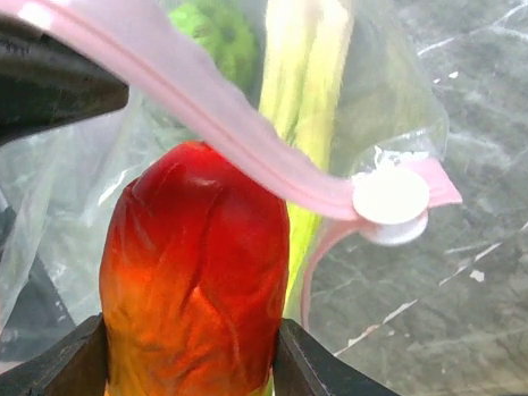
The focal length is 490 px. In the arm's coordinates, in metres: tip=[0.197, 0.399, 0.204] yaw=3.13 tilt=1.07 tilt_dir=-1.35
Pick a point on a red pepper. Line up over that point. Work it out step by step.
Red pepper: pixel (194, 301)
Where the gripper would land: (194, 330)
Error right in the picture ≈ 0.015 m
Error up in the picture ≈ 0.006 m
Picture right, in the arm's axes = (cos(yaw), sin(yaw)) = (cos(3.13), sin(3.13)) = (-1.000, 0.012)
Picture up, in the arm's axes = (-sin(yaw), cos(yaw)) = (-0.012, -1.000)
Move = error right × picture right + error up × picture up = 0.015 × (-1.000, 0.012) + 0.006 × (-0.012, -1.000) = (-0.015, -0.006) m
New position = tip + move = (0.197, 0.399) + (-0.015, -0.006) = (0.182, 0.393) m
Distance to move = √((-0.015)² + (-0.006)²) = 0.016 m
Lined up to begin with (within 0.02 m)? 0.016 < 0.02, so yes
